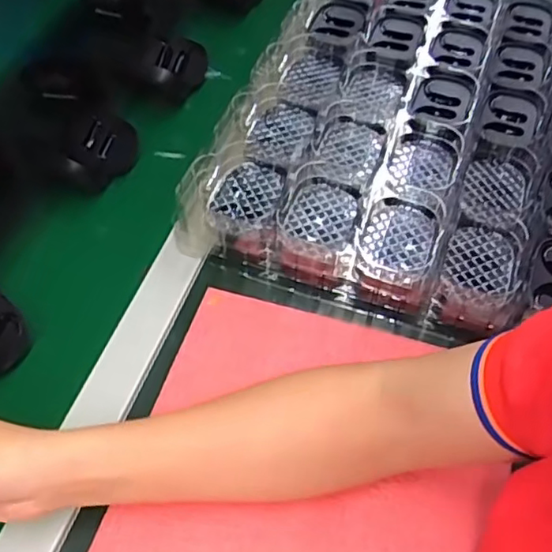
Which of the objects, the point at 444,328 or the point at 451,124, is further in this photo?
the point at 451,124

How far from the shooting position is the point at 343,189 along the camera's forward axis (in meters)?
0.570

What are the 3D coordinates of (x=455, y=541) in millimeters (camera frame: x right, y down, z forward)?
(124, 183, 405)

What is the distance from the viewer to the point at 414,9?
2.526 ft

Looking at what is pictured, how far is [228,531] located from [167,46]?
561mm

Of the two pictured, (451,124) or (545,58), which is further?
(545,58)

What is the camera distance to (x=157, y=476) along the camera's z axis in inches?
15.22

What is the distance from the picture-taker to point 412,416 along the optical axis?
1.244ft

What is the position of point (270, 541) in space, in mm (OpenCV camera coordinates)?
(-4, 182, 408)

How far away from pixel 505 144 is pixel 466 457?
35.4cm

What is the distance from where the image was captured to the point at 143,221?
0.663 metres

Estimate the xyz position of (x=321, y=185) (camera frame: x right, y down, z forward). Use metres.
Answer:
(0.043, -0.086, 0.571)

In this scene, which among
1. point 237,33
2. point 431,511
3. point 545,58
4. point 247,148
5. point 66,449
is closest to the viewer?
point 66,449

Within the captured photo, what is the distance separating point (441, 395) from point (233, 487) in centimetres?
14.8

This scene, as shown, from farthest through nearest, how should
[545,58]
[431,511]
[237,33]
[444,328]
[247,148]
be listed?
[237,33] → [545,58] → [247,148] → [444,328] → [431,511]

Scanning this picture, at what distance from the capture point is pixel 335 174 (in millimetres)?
582

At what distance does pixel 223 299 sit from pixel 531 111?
39.3 cm

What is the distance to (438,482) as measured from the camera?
0.426 metres

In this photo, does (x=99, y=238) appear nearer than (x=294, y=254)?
No

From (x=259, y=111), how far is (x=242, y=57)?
0.280 metres

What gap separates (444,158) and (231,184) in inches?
8.55

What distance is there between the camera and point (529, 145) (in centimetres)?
60.3

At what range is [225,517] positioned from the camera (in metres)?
0.415
